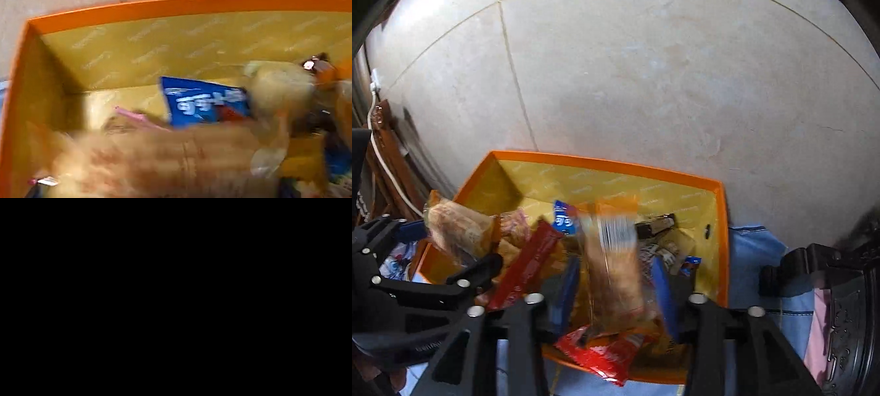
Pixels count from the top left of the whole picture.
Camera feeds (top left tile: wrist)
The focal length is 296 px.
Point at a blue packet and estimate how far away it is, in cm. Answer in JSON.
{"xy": [204, 101], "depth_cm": 26.7}
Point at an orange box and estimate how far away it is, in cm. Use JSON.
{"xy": [0, 171], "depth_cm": 15.6}
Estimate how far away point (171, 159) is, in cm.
8.9
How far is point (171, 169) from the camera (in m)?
0.088
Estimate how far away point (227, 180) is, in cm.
8.8
